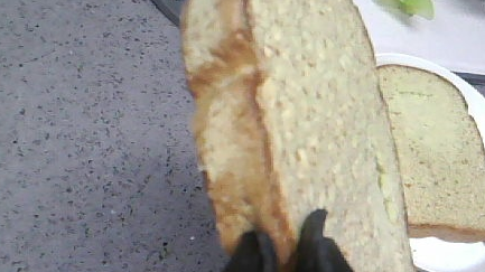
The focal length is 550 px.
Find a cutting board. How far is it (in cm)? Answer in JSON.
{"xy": [463, 39], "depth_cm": 51.4}
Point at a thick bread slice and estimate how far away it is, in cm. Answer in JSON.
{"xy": [453, 199], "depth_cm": 38.3}
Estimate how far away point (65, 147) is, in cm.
31.8
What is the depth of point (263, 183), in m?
0.117
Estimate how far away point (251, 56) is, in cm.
11.9
